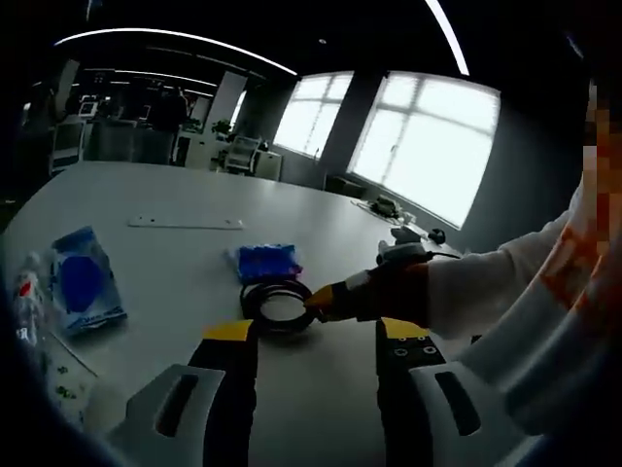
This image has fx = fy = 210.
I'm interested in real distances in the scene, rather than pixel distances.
Q: distance between pixel (257, 282) and pixel (309, 104)? Write numbers in words.
A: four hundred nine centimetres
Q: Which is the more distant of pixel (170, 177) and pixel (337, 199)?
A: pixel (337, 199)
Q: Tell me the distance from the viewpoint to pixel (309, 104). Write numbers in words.
A: three hundred fifty centimetres
